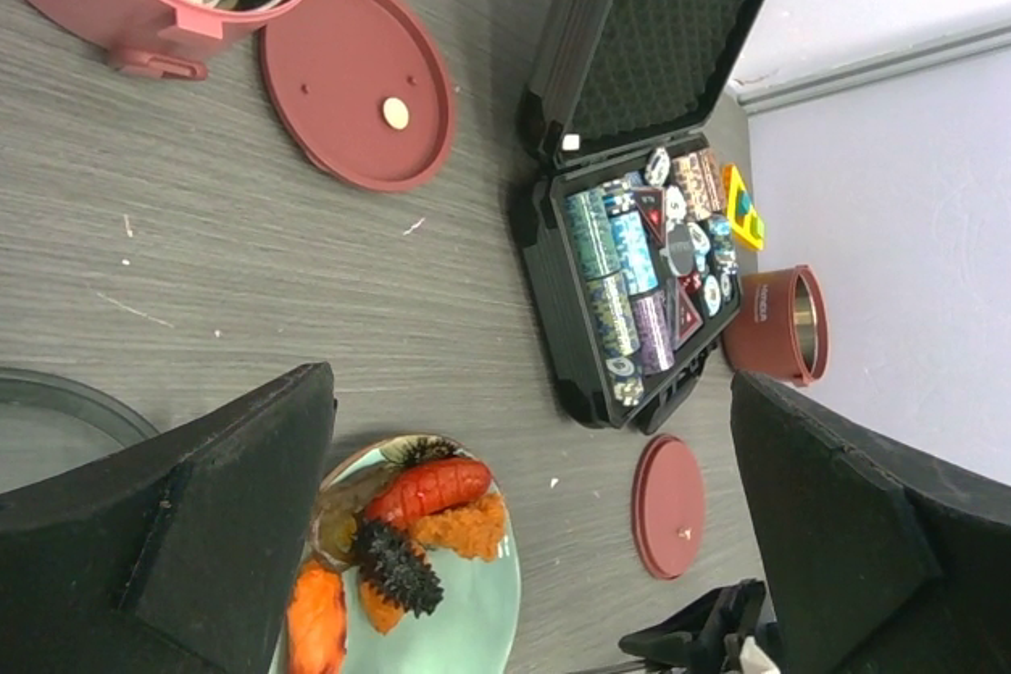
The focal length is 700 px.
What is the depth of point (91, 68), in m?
0.324
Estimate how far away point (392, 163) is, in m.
0.461
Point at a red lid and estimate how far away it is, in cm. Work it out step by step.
Position in the image: (668, 489)
Edge pixels: (668, 436), (668, 579)
Size in pixels = 579 - 436 = 143 px
True size: about 14.0 cm
Depth = focal length * true size / size in pixels = 700 * 14.0 / 143 = 68.5 cm
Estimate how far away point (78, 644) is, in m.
0.067
